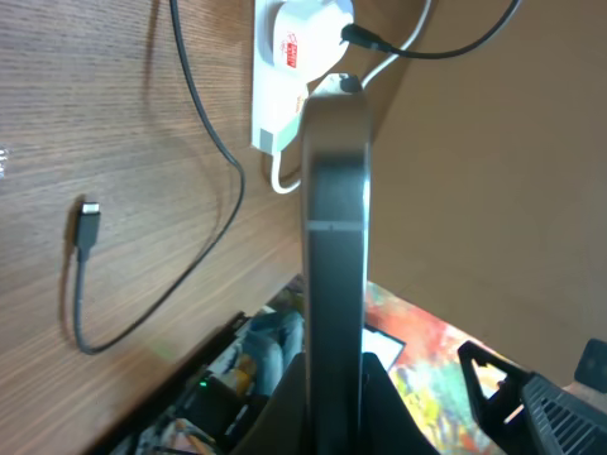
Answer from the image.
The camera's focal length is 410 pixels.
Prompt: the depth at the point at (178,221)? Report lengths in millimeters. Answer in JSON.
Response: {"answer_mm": 354}

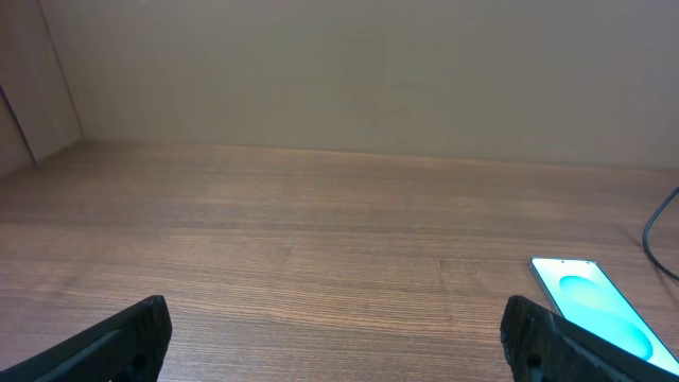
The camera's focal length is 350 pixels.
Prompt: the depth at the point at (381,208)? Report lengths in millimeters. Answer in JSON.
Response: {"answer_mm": 470}

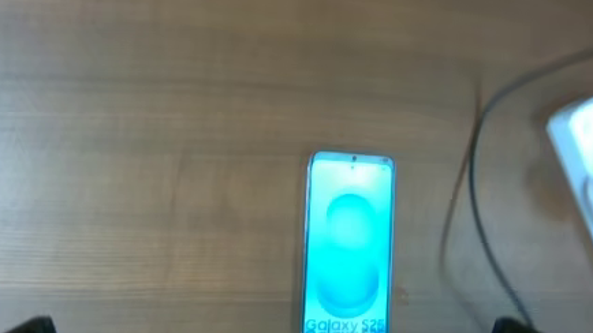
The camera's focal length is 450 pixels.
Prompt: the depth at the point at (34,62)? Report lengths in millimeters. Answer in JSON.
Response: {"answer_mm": 302}

